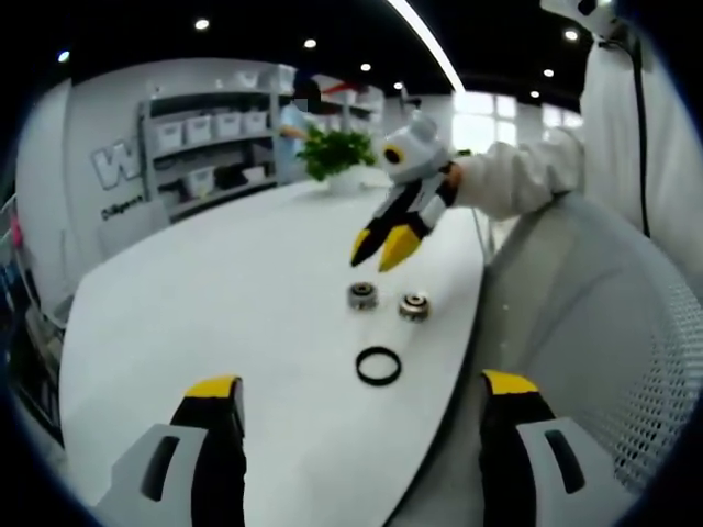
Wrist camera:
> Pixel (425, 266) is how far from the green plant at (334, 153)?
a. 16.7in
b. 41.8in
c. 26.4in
c
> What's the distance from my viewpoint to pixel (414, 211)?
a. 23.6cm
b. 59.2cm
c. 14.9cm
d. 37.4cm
a
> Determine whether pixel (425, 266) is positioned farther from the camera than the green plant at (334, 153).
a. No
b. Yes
a
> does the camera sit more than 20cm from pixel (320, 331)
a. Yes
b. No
a
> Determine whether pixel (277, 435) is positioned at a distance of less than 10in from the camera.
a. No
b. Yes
b
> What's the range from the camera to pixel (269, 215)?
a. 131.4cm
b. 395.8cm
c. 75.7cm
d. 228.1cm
c
